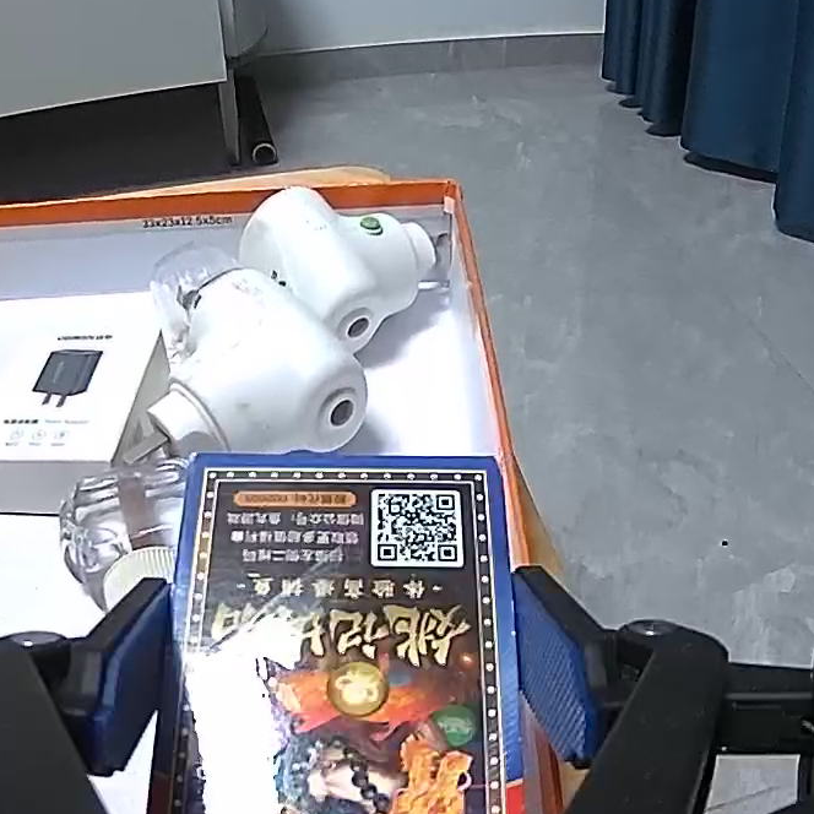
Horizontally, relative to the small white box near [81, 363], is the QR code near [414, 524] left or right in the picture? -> right
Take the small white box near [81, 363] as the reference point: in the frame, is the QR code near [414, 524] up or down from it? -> down
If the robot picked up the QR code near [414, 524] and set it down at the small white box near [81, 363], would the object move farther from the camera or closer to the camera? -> farther
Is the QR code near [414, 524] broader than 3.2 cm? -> no
